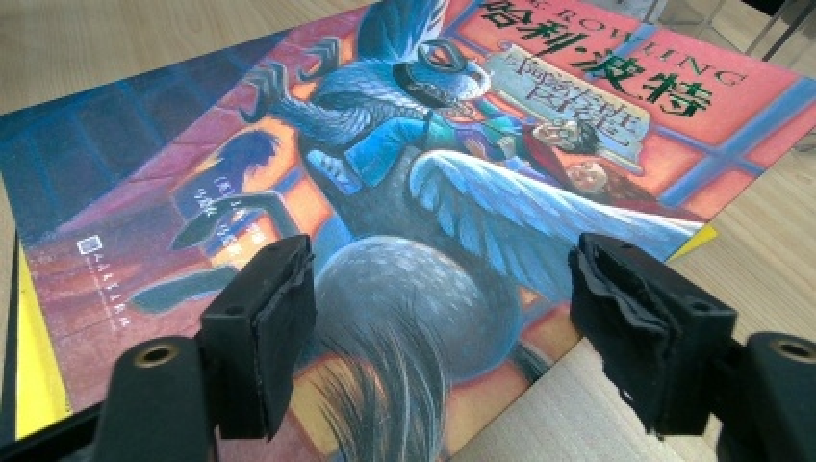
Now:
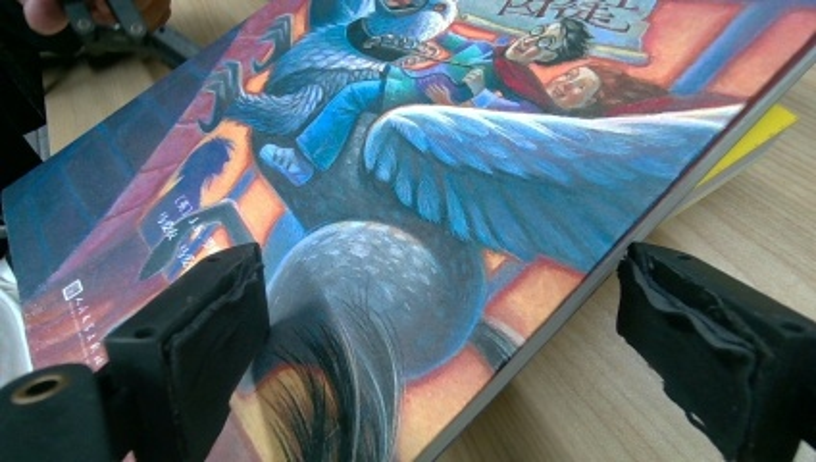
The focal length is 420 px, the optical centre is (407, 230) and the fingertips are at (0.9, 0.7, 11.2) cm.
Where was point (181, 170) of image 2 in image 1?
[221, 152]
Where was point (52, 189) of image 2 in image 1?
[61, 135]
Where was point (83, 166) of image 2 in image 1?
[102, 120]
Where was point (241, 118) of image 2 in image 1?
[287, 119]
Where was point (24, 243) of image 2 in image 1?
[23, 184]
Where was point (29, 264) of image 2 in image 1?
[32, 208]
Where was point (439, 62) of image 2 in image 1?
[476, 121]
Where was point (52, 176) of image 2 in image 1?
[60, 121]
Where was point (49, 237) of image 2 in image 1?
[57, 184]
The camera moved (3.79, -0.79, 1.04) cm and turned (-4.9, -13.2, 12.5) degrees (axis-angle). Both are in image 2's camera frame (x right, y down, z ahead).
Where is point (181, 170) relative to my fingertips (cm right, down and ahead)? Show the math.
In image 1: (221, 152)
Lens distortion: small
Without the rotation = (221, 152) rotated by (4.9, 13.2, -12.5) degrees = (310, 151)
Parallax in x = 310 − 181 = 129 px
Pixels from centre = 310 − 407 = -97 px
Depth = (focal length × move right − pixels from centre × move ahead) / parallax = (420 × 3.79 − (-97) × 1.04) / 129 = (1591.8 − (-100.88)) / 129 = 1692.68 / 129 = 13.1 cm
Right of the camera = (x − centre x) × depth / focal length = (181 − 407) × 13.1 / 420 = -7.0 cm
Down from the camera = (y − centre y) × depth / focal length = (170 − 230) × 13.1 / 420 = -1.9 cm
From the fingertips = (right, down, depth) − fingertips = (-7.0, -1.9, 13.1) − (0.9, 0.7, 11.2) = (-7.9, -2.6, 1.9) cm
Would the fingertips close on that exact spot? no
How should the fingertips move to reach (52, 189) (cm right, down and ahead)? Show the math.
In image 1: (61, 135)
Lens distortion: small
Without the rotation = (61, 135) rotated by (4.9, 13.2, -12.5) degrees = (182, 171)
Parallax in x = 182 − 52 = 130 px
Pixels from centre = 182 − 407 = -225 px
Depth = (focal length × move right − pixels from centre × move ahead) / parallax = (420 × 3.79 − (-225) × 1.04) / 130 = (1591.8 − (-234)) / 130 = 1825.8 / 130 = 14.0 cm
Right of the camera ≈ -12.0 cm
Down from the camera ≈ -1.4 cm
From the fingertips = (right, down, depth) − fingertips = (-12.0, -1.4, 14.0) − (0.9, 0.7, 11.2) = (-12.9, -2.1, 2.8) cm
Would the fingertips close on that exact spot? no
